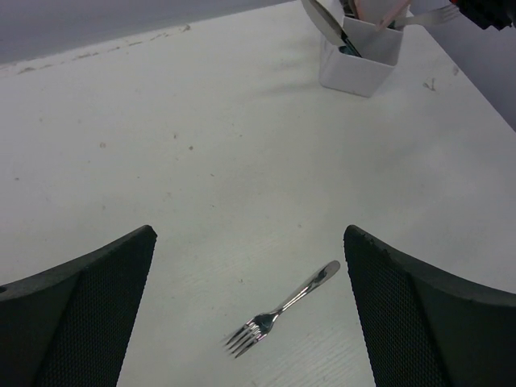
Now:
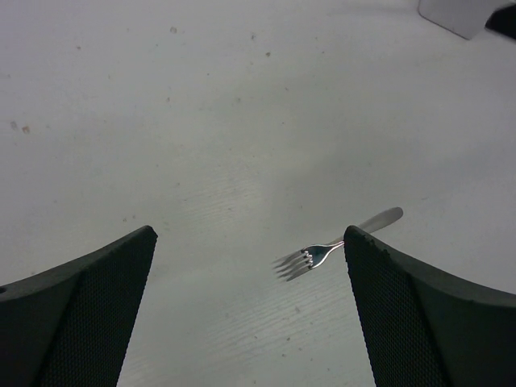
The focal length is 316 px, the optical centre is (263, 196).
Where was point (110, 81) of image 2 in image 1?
[48, 202]
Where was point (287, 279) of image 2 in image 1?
[236, 355]
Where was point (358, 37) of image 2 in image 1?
[270, 116]
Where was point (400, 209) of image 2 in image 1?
[337, 262]
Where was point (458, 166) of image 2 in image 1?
[384, 209]
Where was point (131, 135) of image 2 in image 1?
[72, 247]
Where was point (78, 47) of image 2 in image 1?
[16, 179]
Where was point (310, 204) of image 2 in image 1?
[250, 276]
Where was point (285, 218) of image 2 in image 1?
[228, 294]
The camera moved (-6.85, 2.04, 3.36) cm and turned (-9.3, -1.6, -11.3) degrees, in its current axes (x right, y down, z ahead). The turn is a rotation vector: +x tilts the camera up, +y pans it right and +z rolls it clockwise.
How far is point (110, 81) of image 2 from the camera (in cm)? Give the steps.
Match in image 1: (48, 202)
Lens distortion: small
Corrected for the turn = (48, 202) rotated by (9.3, 1.6, 11.3) degrees = (64, 109)
Disparity in x = 64 − 110 = -46 px
Pixels from centre = 64 − 263 = -199 px
Depth = (focal length × move right − pixels from centre × move ahead) ÷ disparity = (316 × (-6.85) − (-199) × 3.36) ÷ (-46) = (-2164.6 − (-668.64)) ÷ (-46) = -1495.96 ÷ (-46) = 32.5 cm
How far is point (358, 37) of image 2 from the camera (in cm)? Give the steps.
Match in image 1: (270, 116)
Lens distortion: small
Corrected for the turn = (270, 116) rotated by (9.3, 1.6, 11.3) degrees = (301, 63)
Disparity in x = 301 − 358 = -57 px
Pixels from centre = 301 − 263 = 38 px
Depth = (focal length × move right − pixels from centre × move ahead) ÷ disparity = (316 × (-6.85) − 38 × 3.36) ÷ (-57) = (-2164.6 − 127.68) ÷ (-57) = -2292.28 ÷ (-57) = 40.2 cm
